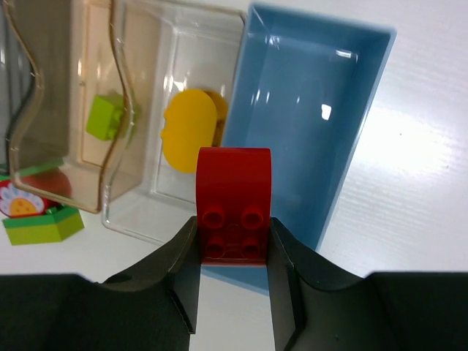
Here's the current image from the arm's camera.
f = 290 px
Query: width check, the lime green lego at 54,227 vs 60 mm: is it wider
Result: No.
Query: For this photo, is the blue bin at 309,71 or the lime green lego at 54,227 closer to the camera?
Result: The blue bin.
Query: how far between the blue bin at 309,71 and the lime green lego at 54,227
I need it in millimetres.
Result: 267 mm.
